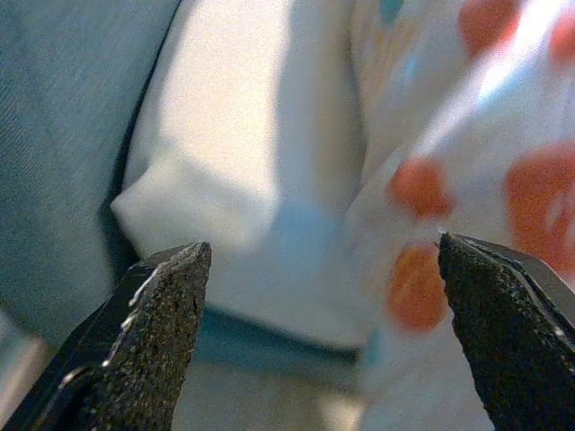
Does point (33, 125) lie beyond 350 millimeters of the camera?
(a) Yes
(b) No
b
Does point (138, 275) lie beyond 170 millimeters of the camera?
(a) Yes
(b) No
b
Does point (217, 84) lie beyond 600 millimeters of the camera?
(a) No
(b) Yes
a
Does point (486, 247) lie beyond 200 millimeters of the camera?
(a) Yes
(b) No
b
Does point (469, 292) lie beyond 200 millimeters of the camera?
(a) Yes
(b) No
b
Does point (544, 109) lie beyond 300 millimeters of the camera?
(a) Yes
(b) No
b
